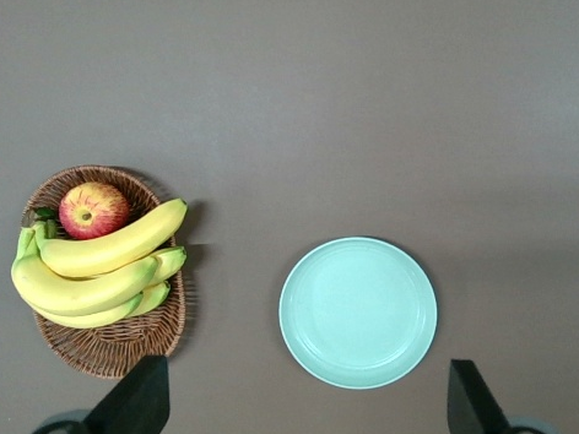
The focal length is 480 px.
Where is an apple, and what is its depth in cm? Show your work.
Position in the image: (95, 210)
Opposite edges: (80, 184), (105, 234)
Apparent size = √((105 - 80)² + (234 - 184)²) = 56 px
Physical size ≈ 6.6 cm
Depth = focal length × physical size / apparent size = 480 × 6.6 / 56 = 56.6 cm
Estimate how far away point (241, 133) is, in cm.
60.3
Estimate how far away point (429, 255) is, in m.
0.609
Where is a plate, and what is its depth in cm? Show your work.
Position in the image: (360, 313)
Opposite edges: (279, 313), (438, 313)
Apparent size = 438 - 279 = 159 px
Physical size ≈ 20.2 cm
Depth = focal length × physical size / apparent size = 480 × 20.2 / 159 = 61.0 cm
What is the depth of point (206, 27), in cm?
59.0
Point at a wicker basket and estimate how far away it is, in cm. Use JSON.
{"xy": [117, 336], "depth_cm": 63.8}
